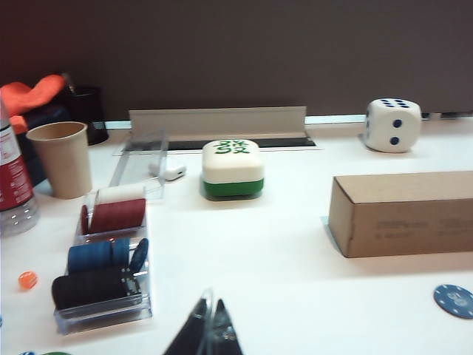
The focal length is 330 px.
From the wrist camera, does the paper cup located at (60, 143) show up left or right of the gripper?
=> left
Forward distance along the tool axis, fingertips to the box located at (396, 214)?
=> 8.5 inches
Am I, at my fingertips, closer than 10 inches to the bottle located at (18, 205)? (Y/N)
=> N
Left or right of the gripper: the box located at (396, 214)?
=> right
Is the paper cup located at (60, 143) beyond where the jaws end up after a 21 inches advance along their pointing direction? (Y/N)
=> N
